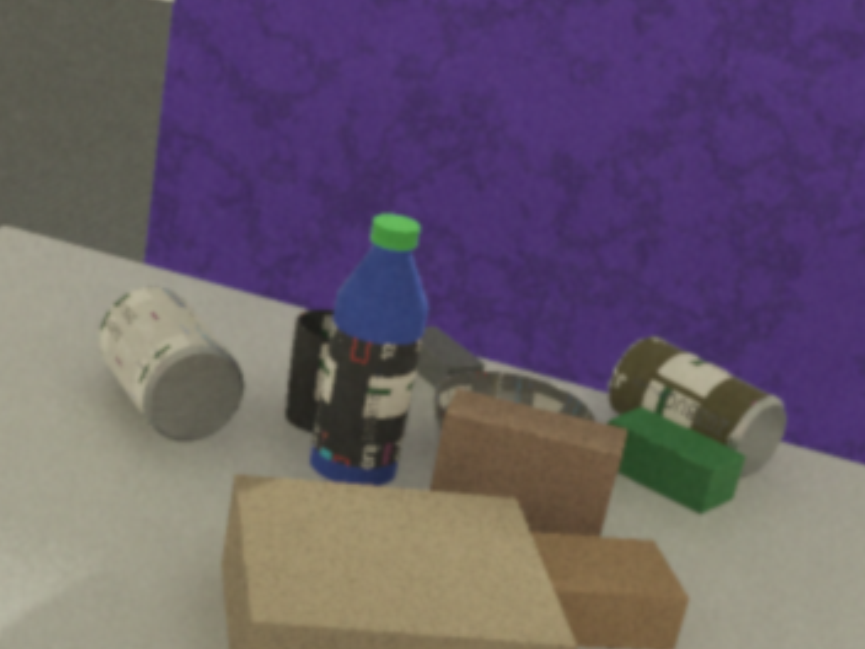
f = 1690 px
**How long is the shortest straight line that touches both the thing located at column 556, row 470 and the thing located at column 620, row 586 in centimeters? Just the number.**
2.6

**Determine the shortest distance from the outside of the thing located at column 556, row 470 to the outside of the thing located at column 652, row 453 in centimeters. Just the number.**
9.6

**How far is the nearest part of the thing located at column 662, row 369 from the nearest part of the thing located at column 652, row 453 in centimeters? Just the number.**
0.8

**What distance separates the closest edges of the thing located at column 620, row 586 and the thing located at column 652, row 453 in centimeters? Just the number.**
13.4

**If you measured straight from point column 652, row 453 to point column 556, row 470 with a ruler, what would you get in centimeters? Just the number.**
15.5

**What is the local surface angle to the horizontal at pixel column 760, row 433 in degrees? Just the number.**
90

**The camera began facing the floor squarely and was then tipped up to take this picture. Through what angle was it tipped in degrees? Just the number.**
68

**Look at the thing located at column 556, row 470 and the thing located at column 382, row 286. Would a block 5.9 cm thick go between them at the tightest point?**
no

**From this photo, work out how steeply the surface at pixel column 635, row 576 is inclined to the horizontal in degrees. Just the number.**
0

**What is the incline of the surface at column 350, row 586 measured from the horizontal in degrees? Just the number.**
0

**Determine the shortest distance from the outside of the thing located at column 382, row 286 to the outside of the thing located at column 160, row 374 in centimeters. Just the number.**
5.4

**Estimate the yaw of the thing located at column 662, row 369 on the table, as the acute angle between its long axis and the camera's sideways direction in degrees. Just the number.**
46

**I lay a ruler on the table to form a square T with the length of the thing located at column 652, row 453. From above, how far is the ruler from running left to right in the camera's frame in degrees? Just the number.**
54

